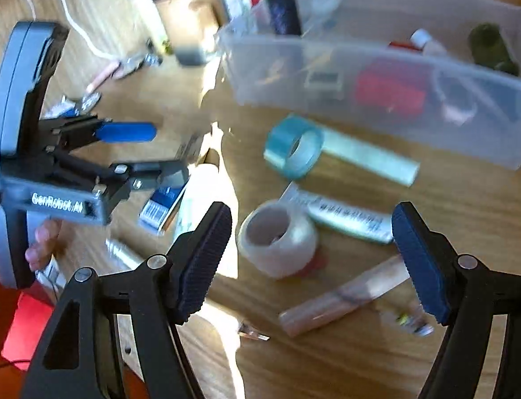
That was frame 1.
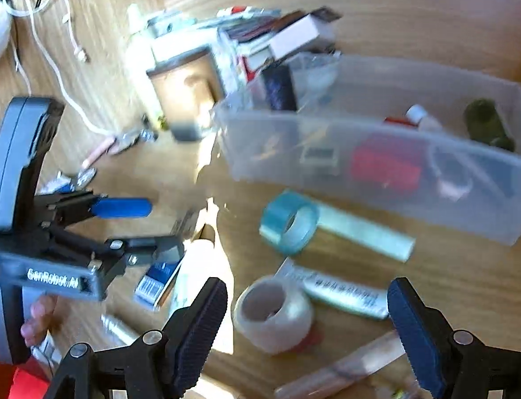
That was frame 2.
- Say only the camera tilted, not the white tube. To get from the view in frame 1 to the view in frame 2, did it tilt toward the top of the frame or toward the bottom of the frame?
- Toward the top of the frame.
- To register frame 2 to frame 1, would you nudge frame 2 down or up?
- Up.
